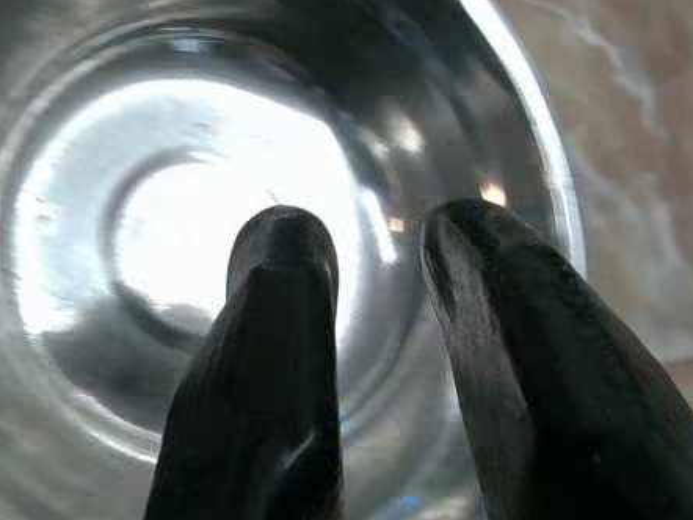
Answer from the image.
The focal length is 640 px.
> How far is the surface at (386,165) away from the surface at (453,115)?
The distance is about 2.1 centimeters.
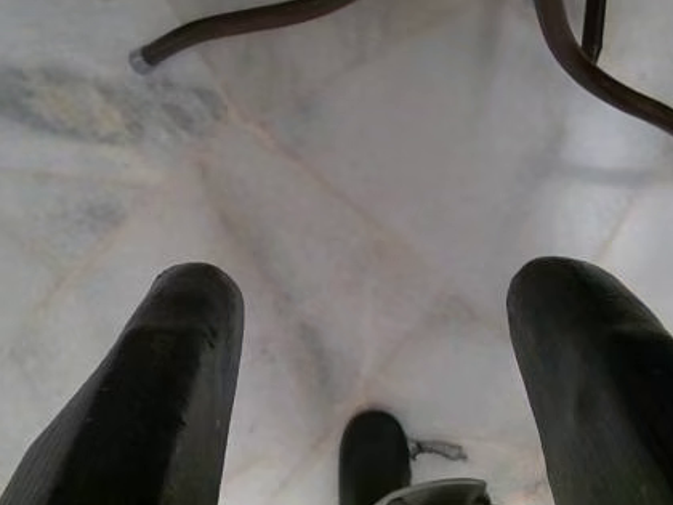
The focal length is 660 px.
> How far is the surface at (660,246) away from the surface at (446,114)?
The distance is about 26.5 centimeters.
